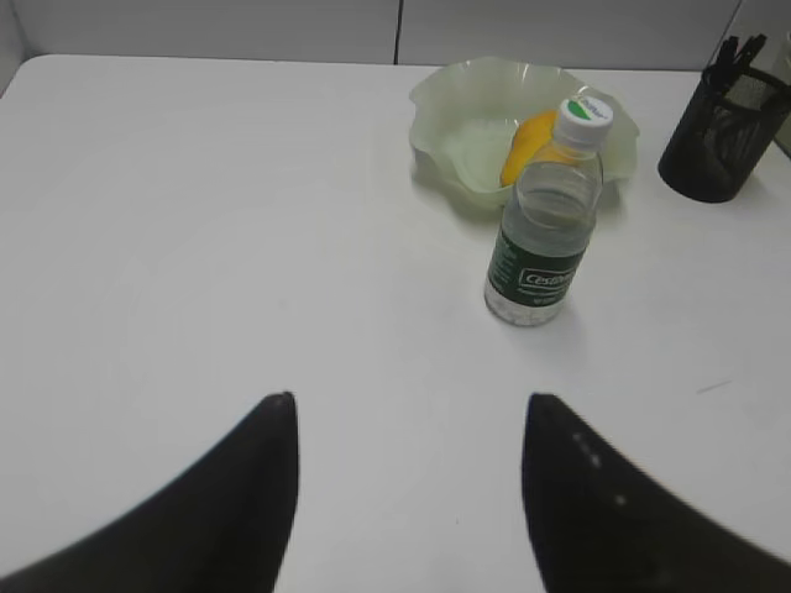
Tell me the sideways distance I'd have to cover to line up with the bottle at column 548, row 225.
Right 3.6 inches
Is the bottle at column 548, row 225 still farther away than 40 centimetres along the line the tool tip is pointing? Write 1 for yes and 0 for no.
0
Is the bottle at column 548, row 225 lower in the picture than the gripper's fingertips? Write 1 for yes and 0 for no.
0
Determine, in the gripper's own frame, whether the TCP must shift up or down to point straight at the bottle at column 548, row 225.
Down
